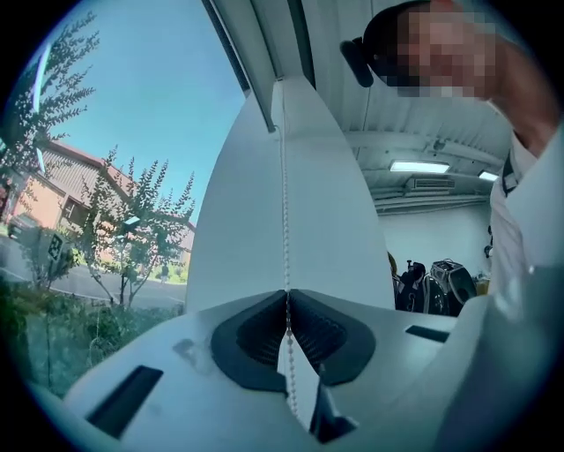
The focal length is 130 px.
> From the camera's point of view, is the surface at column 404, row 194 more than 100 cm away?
Yes
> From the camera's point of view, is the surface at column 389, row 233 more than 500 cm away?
No
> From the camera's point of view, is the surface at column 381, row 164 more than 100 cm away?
Yes
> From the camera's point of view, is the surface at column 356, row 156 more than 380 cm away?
No
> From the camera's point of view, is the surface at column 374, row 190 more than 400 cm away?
No
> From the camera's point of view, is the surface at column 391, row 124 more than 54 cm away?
Yes
